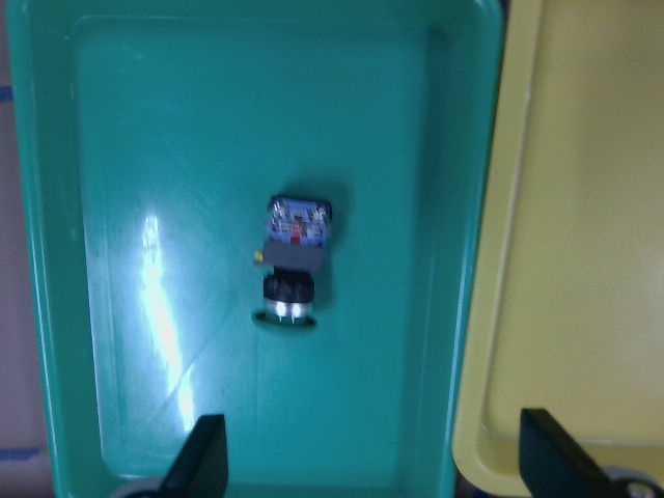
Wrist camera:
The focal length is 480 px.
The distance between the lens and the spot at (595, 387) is 30.7 centimeters.
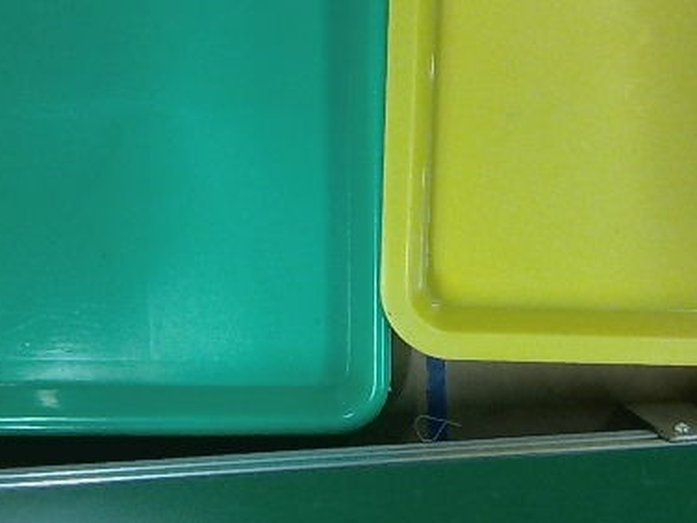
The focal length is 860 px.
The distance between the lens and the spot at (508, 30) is 44.1 centimeters.
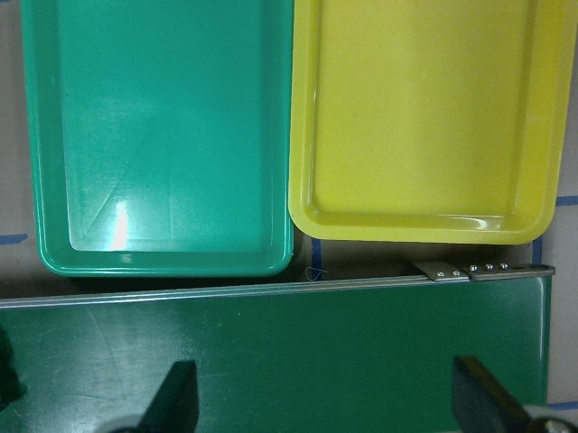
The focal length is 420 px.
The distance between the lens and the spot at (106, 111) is 41.5 centimeters.
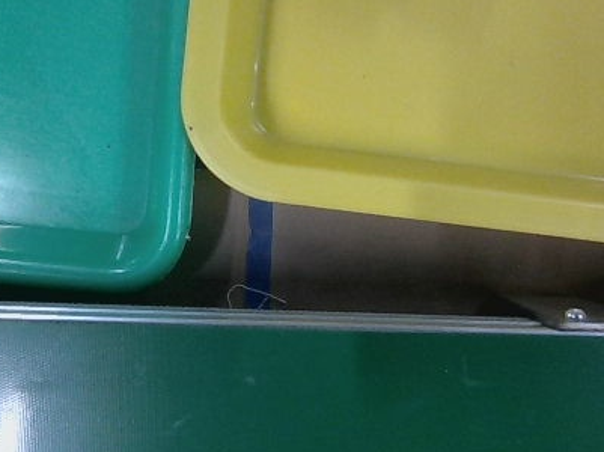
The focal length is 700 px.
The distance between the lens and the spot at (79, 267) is 26.7 centimeters.
